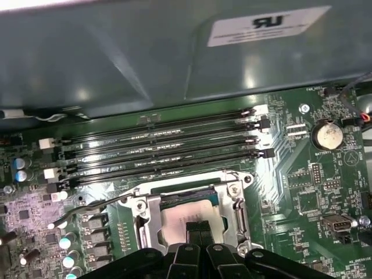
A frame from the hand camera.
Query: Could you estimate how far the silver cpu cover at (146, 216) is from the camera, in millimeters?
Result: ~169 mm
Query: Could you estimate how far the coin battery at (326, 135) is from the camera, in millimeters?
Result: ~172 mm
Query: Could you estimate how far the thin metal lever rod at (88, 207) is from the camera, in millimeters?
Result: ~165 mm
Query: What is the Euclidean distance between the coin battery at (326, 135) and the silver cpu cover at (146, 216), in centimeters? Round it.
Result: ~15 cm
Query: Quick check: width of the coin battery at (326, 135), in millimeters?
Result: ~23 mm
